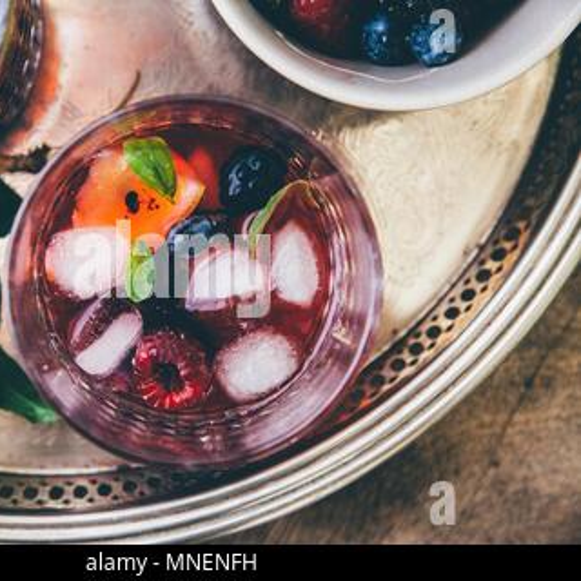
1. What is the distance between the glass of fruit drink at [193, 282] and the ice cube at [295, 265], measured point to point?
~0.027 m
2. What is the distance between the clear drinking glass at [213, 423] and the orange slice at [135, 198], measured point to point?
~0.059 m
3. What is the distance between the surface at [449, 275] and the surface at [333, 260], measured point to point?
~0.040 m
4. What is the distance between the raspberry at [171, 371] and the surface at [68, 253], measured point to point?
~0.038 m
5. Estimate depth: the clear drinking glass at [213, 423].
0.350 m or so.
